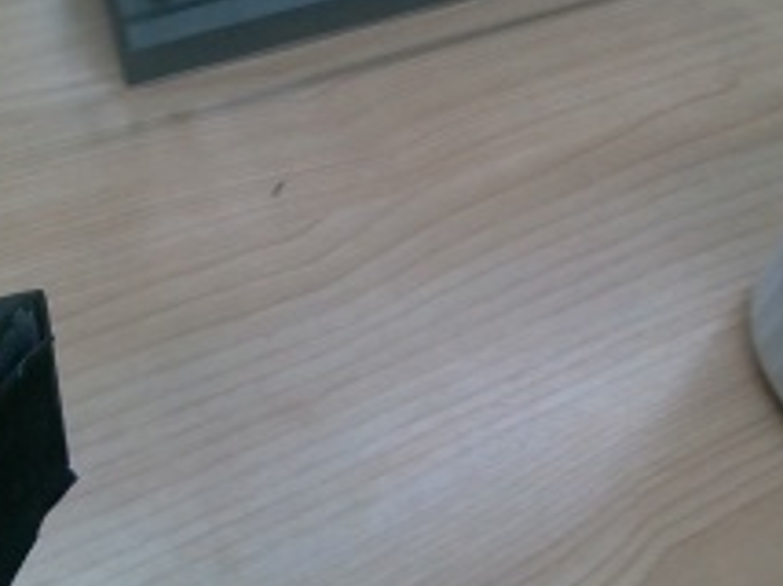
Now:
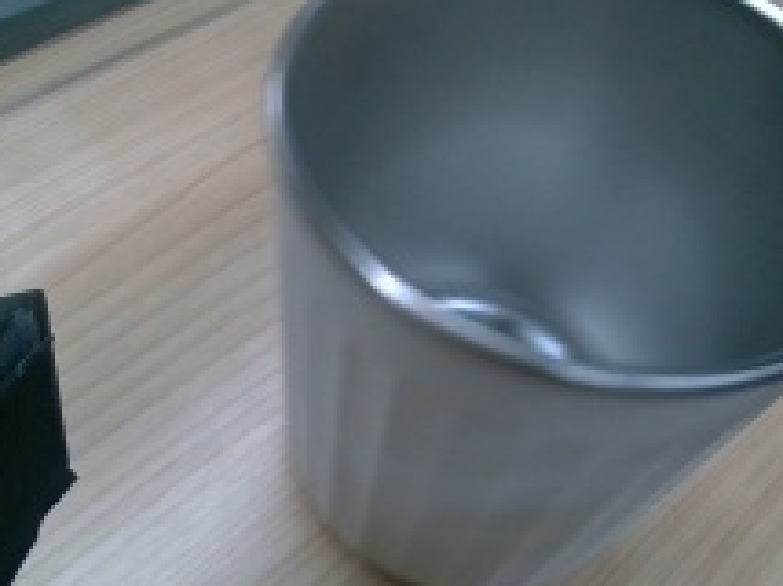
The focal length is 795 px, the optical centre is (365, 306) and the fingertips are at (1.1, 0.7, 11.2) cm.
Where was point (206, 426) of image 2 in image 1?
[668, 311]
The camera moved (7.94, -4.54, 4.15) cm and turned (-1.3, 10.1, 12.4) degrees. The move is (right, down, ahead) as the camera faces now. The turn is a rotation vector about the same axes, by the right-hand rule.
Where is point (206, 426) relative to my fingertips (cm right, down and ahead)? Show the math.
In image 1: (668, 311)
Lens distortion: small
With the camera's turn undone = (668, 311) rotated by (1.3, -10.1, -12.4) degrees = (510, 246)
Parallax in x = 510 - 206 = 304 px
Pixels from centre = 510 - 365 = 145 px
Depth = (focal length * move right - pixels from centre * move ahead) / parallax = (795 * 7.94 - 145 * 4.15) / 304 = (6312.3 - 601.75) / 304 = 5710.55 / 304 = 18.8 cm
Right of the camera = (x - centre x) * depth / focal length = (206 - 365) * 18.8 / 795 = -3.8 cm
Down from the camera = (y - centre y) * depth / focal length = (426 - 306) * 18.8 / 795 = 2.8 cm
From the fingertips = (right, down, depth) - fingertips = (-3.8, 2.8, 18.8) - (1.1, 0.7, 11.2) = (-4.9, 2.1, 7.6) cm
Between the fingers? no
